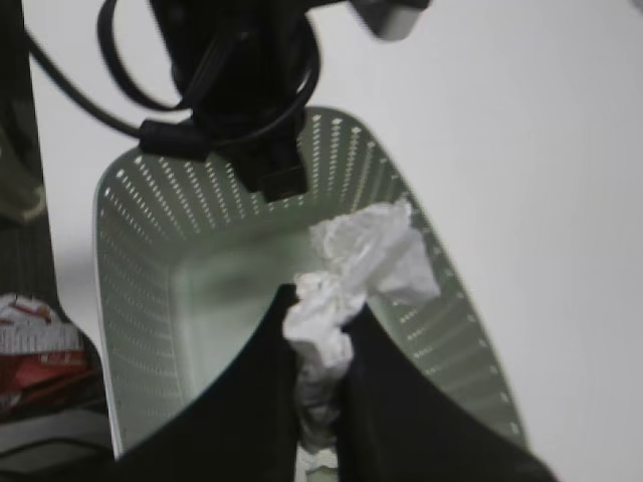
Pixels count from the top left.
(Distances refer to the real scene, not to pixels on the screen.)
Measure the straight-line distance from the spot at pixel (x=74, y=58) to the spot at pixel (x=303, y=313).
roughly 0.450 metres
Measure the straight-line distance from the spot at pixel (x=377, y=442) to the spot at pixel (x=449, y=59).
roughly 0.416 metres
Measure the straight-line distance from the spot at pixel (x=548, y=220) to the spot at pixel (x=96, y=156).
roughly 0.357 metres
